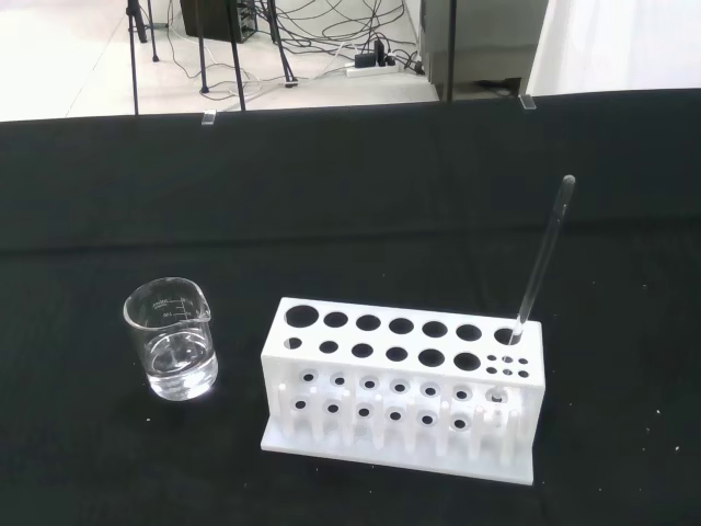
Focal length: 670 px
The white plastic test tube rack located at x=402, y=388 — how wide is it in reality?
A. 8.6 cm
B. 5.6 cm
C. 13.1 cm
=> C. 13.1 cm
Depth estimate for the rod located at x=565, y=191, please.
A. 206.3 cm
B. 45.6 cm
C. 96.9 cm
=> B. 45.6 cm
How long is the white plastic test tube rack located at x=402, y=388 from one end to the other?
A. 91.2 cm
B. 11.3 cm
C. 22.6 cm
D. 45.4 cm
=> C. 22.6 cm
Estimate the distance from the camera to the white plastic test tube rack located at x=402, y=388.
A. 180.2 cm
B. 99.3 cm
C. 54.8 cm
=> C. 54.8 cm
